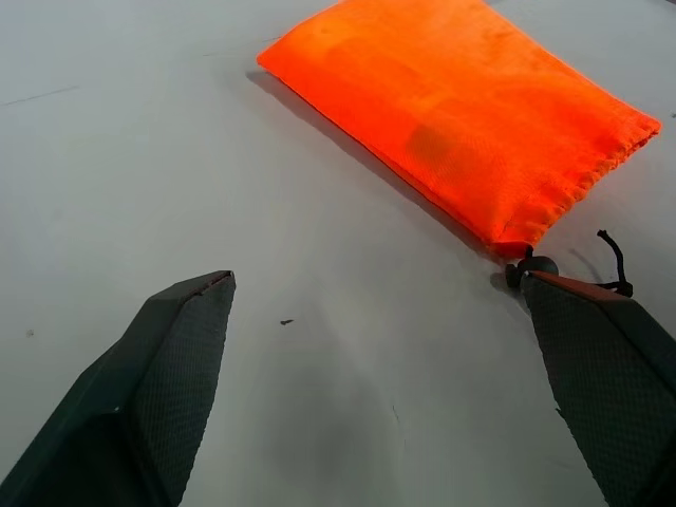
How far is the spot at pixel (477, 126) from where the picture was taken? 19.6 cm
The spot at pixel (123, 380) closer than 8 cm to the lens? yes
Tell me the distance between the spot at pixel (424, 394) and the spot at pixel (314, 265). 6.4 cm
